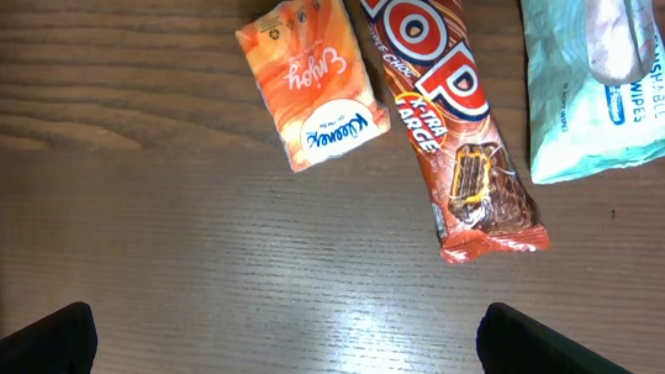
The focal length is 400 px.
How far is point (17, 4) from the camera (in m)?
0.23
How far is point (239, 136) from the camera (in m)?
0.22
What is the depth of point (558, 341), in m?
0.07
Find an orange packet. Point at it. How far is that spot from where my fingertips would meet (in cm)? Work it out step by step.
Where the fingertips would meet: at (281, 325), depth ≈ 9.5 cm
Orange packet: at (300, 47), depth ≈ 18.3 cm
Ahead = object depth − fingertip depth = 18.3 − 9.5 = 8.8 cm
Right of the fingertips ≈ 0.8 cm
Down from the fingertips ≈ -9.6 cm
Straight-line distance = √(ahead² + right² + down²) = √(8.8² + 0.8² + (-9.6)²) = 13.0 cm
